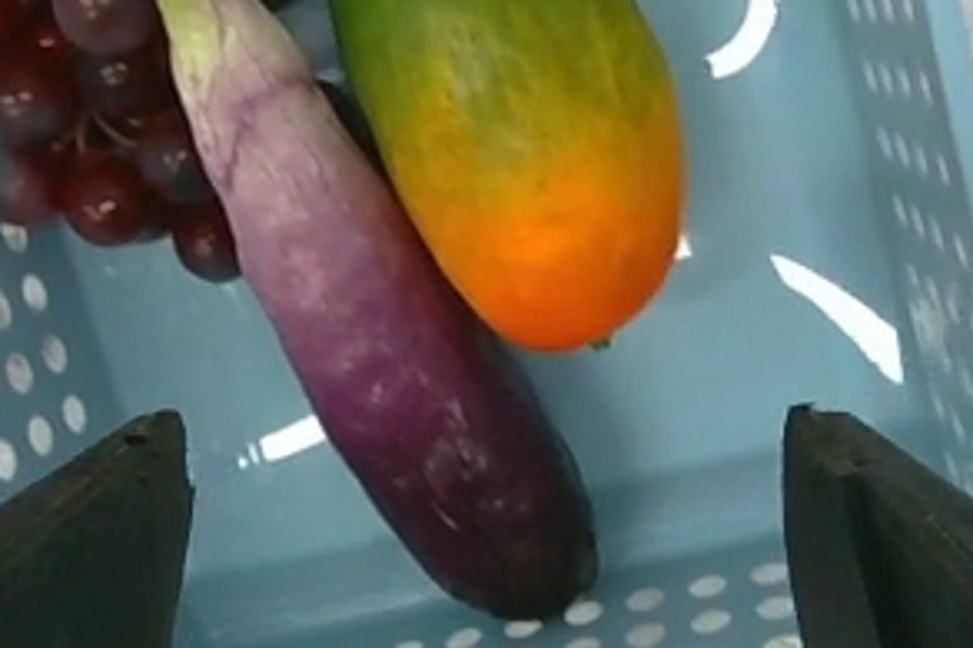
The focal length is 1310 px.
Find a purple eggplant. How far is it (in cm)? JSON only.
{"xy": [416, 390], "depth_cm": 26.8}
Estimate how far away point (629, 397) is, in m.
0.31
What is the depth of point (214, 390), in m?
0.32
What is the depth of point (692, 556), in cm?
31.4
